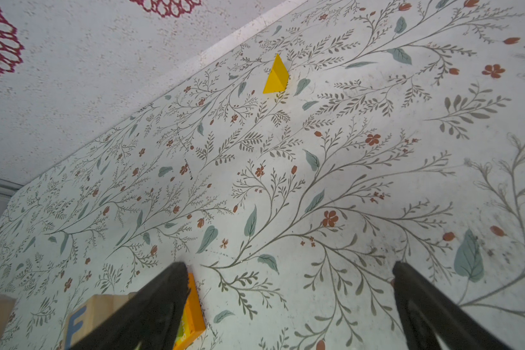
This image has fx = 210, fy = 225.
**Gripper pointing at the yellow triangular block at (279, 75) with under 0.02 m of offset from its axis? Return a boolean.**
false

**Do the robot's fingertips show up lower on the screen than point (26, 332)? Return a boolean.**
false

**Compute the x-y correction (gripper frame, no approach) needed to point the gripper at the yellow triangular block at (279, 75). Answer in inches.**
left by 0.5 in, then up by 1.7 in

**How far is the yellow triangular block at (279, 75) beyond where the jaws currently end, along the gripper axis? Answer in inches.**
10.2 in

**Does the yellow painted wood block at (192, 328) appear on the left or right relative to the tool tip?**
left

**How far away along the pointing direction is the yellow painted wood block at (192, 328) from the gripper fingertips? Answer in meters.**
0.050 m

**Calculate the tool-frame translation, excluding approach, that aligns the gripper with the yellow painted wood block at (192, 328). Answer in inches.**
left by 3.6 in, then down by 5.5 in

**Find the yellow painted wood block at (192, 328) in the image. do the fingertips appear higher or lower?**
higher

